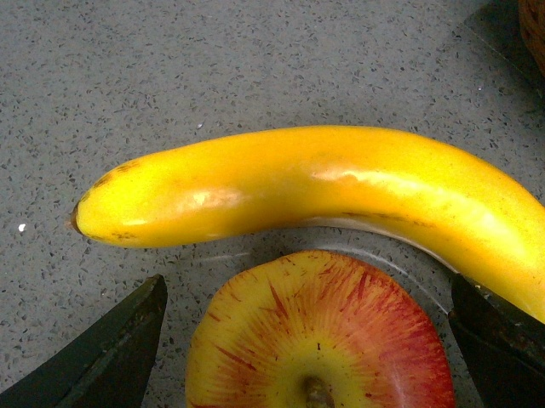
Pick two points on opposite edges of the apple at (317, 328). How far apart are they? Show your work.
Actual size ~ 5.6 cm
Edge pixels: (197, 328), (434, 328)
Size in the image = 434 - 197 = 237 px
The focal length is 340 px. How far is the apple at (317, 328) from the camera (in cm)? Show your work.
Distance from the camera = focal length * actual size / size in the image = 340 * 5.6 / 237 = 8.0 cm
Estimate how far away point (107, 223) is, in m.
0.117
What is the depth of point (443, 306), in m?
0.134
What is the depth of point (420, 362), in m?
0.073
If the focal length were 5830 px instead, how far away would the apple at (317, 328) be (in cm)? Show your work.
Distance from the camera = focal length * actual size / size in the image = 5830 * 5.6 / 237 = 137.8 cm
